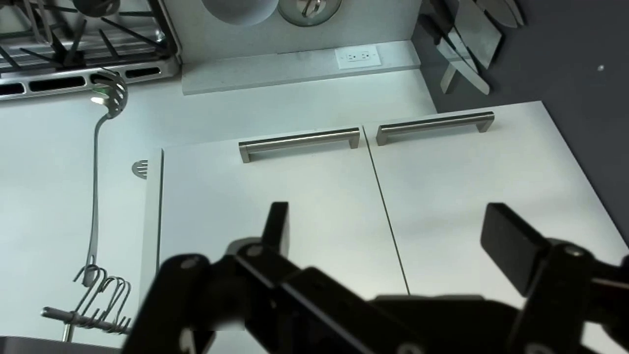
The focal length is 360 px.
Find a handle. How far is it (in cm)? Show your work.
Position in the image: (346, 134)
Edges: (240, 153), (359, 137)
Apparent span = √((359 − 240)² + (153 − 137)²) = 120 px
Physical span ≈ 17.7 cm
Depth = focal length × physical span ÷ apparent span = 360 × 17.7 ÷ 120 = 53.1 cm
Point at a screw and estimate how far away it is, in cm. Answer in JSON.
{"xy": [254, 251], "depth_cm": 11.5}
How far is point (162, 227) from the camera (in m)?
0.485
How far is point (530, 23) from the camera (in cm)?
58.1
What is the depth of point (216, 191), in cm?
51.4
